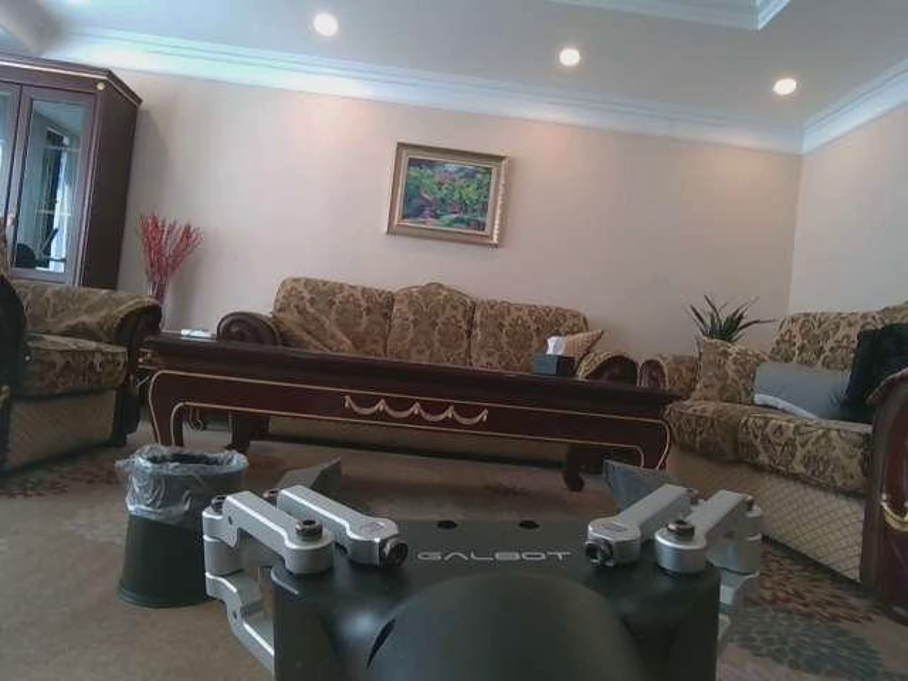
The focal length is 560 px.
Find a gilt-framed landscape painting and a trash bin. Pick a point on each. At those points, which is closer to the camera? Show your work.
Gilt-framed landscape painting: pixel (449, 190), depth ≈ 396.1 cm
Trash bin: pixel (172, 481), depth ≈ 109.1 cm
Comparison: 109.1 < 396.1
Closer to the camera: trash bin
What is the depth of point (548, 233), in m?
3.999
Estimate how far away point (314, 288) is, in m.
3.617
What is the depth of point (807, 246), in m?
3.954
